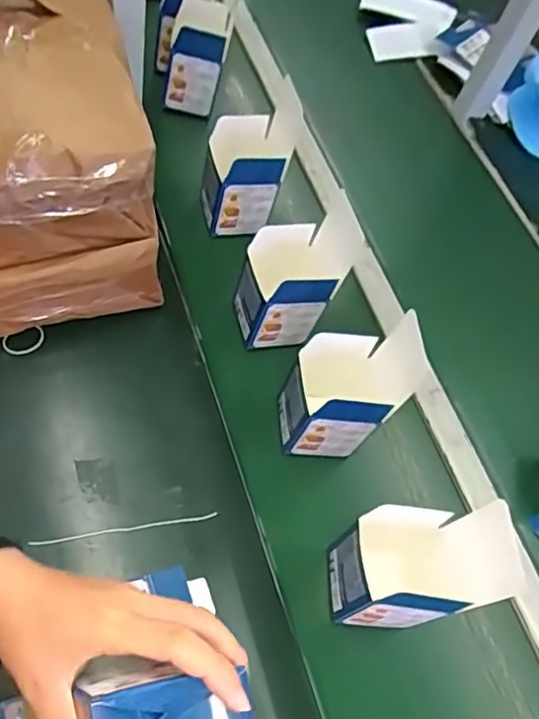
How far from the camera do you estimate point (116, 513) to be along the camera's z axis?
0.60m

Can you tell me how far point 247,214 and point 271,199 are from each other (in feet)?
0.12

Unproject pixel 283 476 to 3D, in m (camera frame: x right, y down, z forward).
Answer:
(0.012, 0.145, 0.700)

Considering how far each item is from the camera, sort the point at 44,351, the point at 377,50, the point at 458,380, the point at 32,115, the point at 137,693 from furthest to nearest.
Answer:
the point at 458,380
the point at 377,50
the point at 44,351
the point at 32,115
the point at 137,693

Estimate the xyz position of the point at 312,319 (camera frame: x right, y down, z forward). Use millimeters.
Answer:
(43, -39, 728)

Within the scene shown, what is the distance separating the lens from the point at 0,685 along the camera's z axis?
482 mm

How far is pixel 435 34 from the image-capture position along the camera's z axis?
1140 mm

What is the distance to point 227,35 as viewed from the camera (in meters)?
0.91

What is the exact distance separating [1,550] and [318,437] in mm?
414

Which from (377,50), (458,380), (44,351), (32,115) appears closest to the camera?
(32,115)

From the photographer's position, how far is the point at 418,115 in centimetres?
119.7

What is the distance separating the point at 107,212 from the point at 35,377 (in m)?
0.23

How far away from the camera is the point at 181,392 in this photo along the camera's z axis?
0.72 meters

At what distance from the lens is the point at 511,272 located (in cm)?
120.8

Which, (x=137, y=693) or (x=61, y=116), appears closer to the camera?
(x=137, y=693)

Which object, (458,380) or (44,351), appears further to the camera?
(458,380)

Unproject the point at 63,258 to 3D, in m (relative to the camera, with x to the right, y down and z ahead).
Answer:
(-0.235, -0.110, 0.648)

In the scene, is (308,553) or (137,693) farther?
(308,553)

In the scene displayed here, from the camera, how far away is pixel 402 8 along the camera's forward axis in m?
1.19

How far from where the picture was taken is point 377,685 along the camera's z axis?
24.32 inches

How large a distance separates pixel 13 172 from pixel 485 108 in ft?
2.58

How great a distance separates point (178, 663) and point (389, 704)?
0.46 meters

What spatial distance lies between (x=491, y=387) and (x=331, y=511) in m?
0.66
